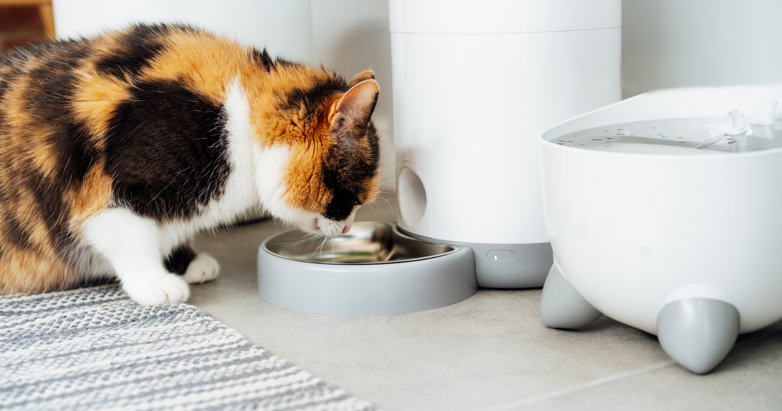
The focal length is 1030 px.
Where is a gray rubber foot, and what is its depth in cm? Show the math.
Position in the image: (697, 332)
Edge pixels: (657, 333), (738, 331)
Size in the image = sqrt((738 - 657)^2 + (333 - 331)^2) = 81 px
Physical size: about 4.5 cm
Distance = focal length * physical size / size in the image = 1030 * 4.5 / 81 = 57.2 cm
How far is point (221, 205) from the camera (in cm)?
73.1
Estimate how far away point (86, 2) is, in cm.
86.4
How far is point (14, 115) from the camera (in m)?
0.711
